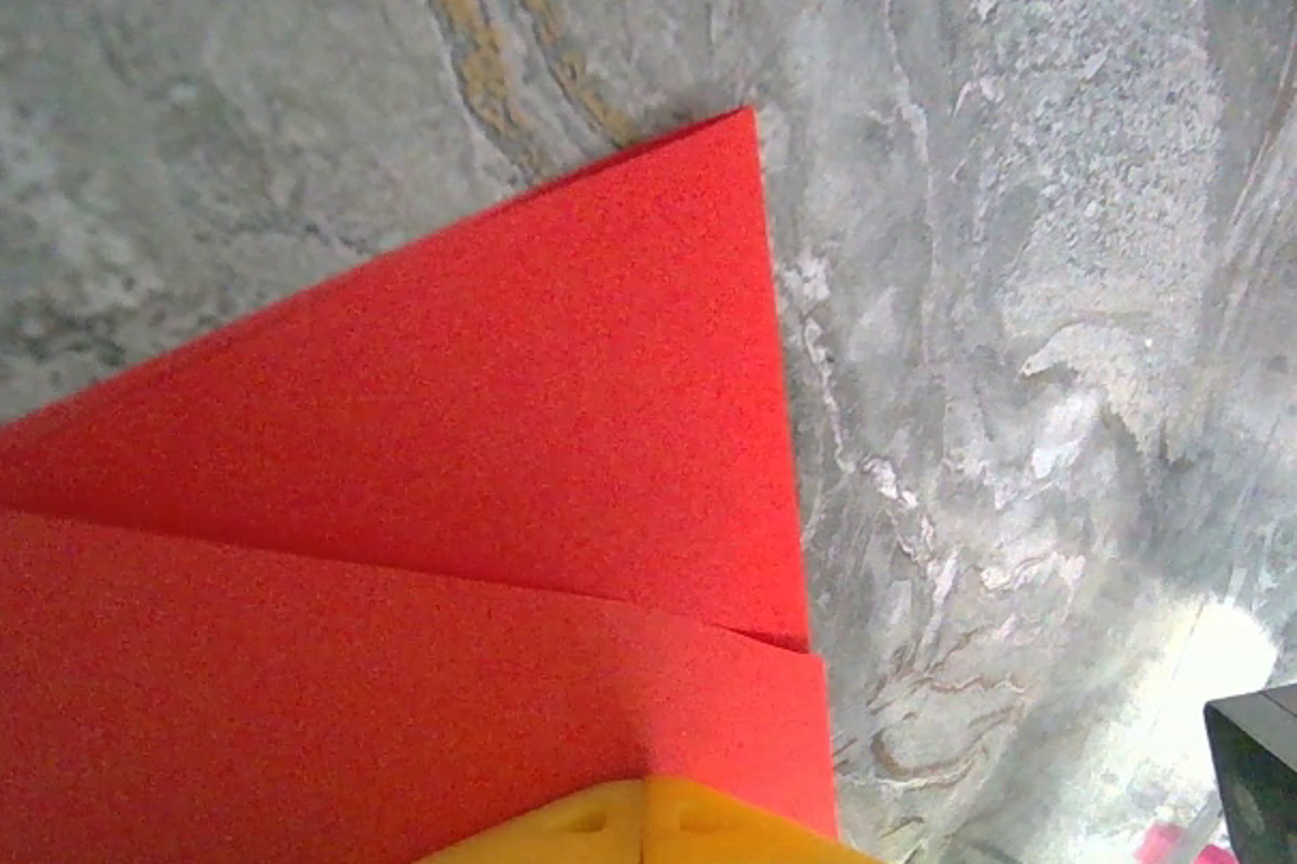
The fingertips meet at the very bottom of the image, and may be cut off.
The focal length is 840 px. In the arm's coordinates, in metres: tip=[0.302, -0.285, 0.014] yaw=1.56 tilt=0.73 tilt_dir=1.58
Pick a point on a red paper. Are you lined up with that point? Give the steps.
Red paper: pixel (532, 399)
Where the gripper would land if lowered straight down: (625, 818)
Error right in the image ≈ -0.009 m
Error up in the image ≈ 0.051 m
Image right, in the arm's axes = (cos(yaw), sin(yaw)) = (cos(1.56), sin(1.56)) = (0.011, 1.000)
Image up, in the arm's axes = (-sin(yaw), cos(yaw)) = (-1.000, 0.011)
Move = error right · image right + error up · image up = -0.009 · (0.011, 1.000) + 0.051 · (-1.000, 0.011) = (-0.051, -0.008) m
Target = tip + move = (0.302, -0.285) + (-0.051, -0.008) = (0.251, -0.293) m
Length of the move = √((-0.051)² + (-0.008)²) = 0.052 m
Lined up (within 0.02 m)? 0.052 ≥ 0.02, so no
